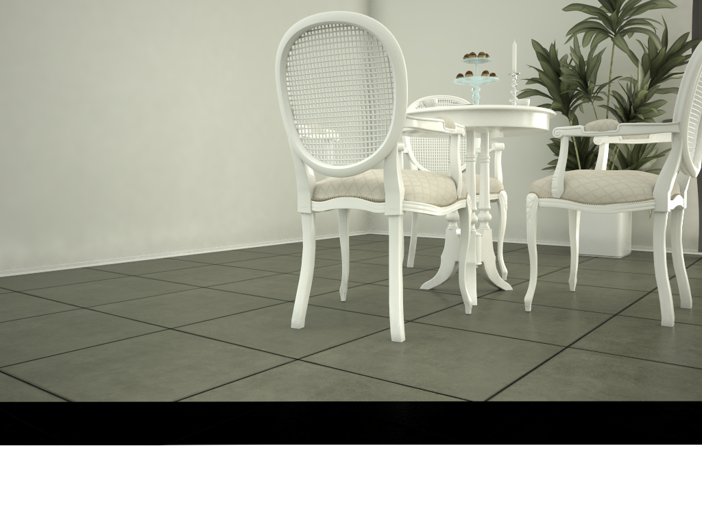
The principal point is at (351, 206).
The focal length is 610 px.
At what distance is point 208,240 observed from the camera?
14.8ft

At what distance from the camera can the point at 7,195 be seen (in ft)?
11.1

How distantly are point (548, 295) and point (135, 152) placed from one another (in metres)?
2.74

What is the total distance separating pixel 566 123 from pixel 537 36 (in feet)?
2.56

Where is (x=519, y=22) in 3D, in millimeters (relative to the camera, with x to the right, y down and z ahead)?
(1423, -1542, 5097)

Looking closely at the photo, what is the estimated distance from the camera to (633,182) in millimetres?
2259

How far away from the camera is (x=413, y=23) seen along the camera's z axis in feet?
18.8

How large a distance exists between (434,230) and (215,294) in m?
3.18

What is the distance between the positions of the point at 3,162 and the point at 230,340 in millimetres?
2162

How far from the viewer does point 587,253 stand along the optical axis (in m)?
4.25

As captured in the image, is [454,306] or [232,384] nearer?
[232,384]

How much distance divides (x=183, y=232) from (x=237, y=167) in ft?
2.30

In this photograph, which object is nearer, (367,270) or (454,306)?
(454,306)

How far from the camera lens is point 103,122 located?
3.82 meters

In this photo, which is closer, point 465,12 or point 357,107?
point 465,12

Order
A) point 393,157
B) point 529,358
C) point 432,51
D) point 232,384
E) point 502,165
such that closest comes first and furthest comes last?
point 232,384, point 529,358, point 393,157, point 502,165, point 432,51

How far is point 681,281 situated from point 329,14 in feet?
5.88

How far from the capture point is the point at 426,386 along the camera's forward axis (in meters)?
1.55

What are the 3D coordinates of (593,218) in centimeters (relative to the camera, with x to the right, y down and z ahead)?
(169, 9, 421)

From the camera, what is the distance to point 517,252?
4.49 m

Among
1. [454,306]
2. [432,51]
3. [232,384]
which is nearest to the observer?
[232,384]

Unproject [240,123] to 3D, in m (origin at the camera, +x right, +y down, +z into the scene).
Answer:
(-0.87, -0.65, 4.73)

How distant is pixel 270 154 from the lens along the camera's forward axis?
5.00 m
